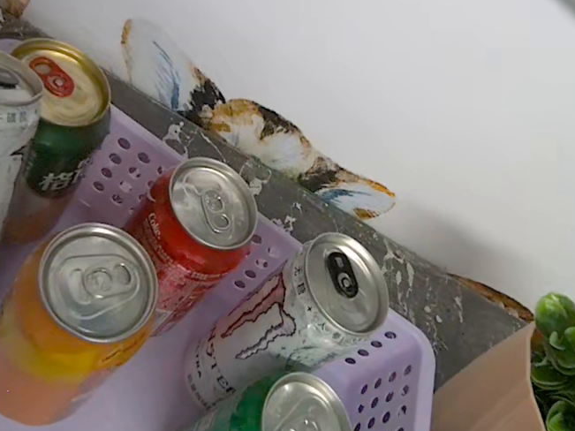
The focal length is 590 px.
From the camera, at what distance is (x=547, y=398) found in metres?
0.407

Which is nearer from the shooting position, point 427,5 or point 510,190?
point 427,5

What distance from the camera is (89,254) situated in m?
0.277

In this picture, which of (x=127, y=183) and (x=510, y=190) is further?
(x=510, y=190)

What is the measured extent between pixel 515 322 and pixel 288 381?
411 millimetres

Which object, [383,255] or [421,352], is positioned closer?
[421,352]

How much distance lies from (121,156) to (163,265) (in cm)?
9.4

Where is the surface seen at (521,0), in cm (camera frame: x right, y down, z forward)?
(17.0, -14.7, 42.5)

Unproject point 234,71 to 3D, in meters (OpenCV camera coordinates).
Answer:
(-0.046, -0.116, 0.504)

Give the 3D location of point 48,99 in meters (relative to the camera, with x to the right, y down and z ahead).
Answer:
(-0.122, -0.056, 0.300)

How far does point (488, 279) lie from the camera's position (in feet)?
2.129

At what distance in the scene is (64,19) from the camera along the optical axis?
488mm

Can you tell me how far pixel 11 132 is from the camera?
0.826ft

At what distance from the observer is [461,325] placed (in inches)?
22.92

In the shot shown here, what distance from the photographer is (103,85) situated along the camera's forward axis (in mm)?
326

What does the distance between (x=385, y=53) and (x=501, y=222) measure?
0.216m

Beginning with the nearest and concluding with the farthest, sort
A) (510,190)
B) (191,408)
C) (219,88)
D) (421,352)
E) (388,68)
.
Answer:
(191,408) < (421,352) < (388,68) < (219,88) < (510,190)

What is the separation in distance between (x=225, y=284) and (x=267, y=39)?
7.36 inches

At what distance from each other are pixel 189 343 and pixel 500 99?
1.011ft

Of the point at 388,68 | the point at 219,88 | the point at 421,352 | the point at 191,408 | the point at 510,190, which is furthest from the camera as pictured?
the point at 510,190

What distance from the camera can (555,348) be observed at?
40.5 centimetres

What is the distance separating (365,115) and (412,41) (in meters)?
0.079

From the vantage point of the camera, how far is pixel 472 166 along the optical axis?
542mm
